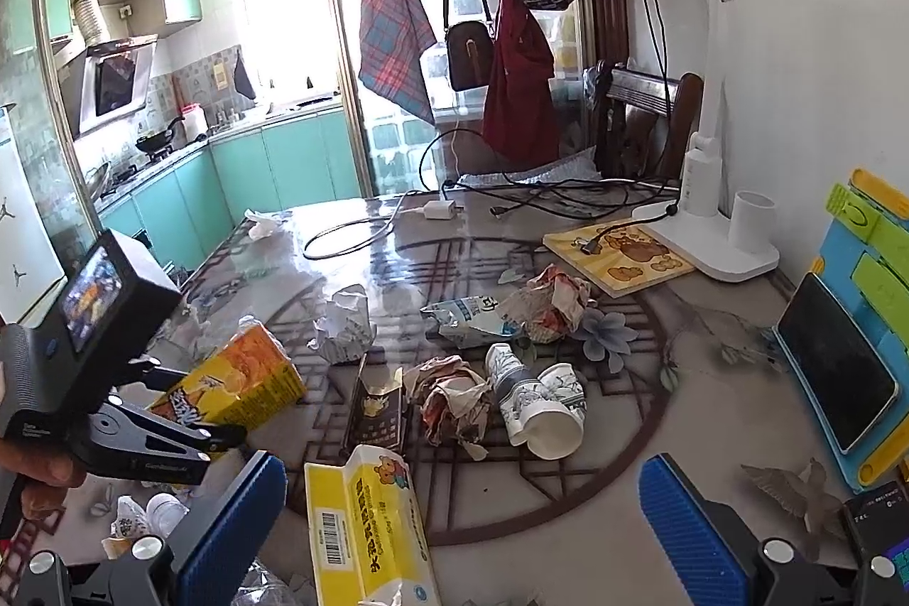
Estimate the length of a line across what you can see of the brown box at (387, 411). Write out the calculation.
Physical span ≈ 4.5 cm
Opposite edges: (350, 405), (407, 415)
Apparent span = √((407 − 350)² + (415 − 405)²) = 58 px
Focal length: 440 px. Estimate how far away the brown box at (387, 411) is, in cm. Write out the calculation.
Depth = focal length × physical span ÷ apparent span = 440 × 4.5 ÷ 58 = 34.1 cm
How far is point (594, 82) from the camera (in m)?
0.950
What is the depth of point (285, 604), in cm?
22.2
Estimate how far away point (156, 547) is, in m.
0.062
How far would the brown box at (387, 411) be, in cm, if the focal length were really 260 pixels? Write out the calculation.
Depth = focal length × physical span ÷ apparent span = 260 × 4.5 ÷ 58 = 20.2 cm
